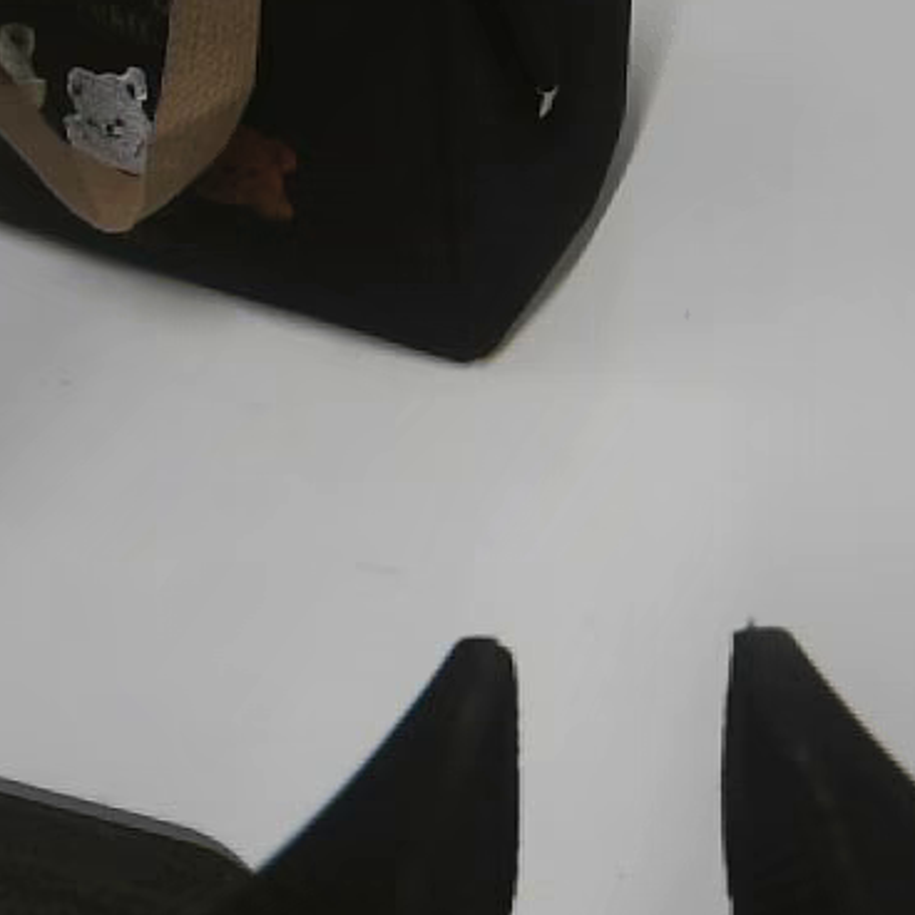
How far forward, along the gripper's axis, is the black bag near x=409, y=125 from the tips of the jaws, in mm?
265 mm
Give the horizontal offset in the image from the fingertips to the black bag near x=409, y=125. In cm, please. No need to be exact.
left 6 cm
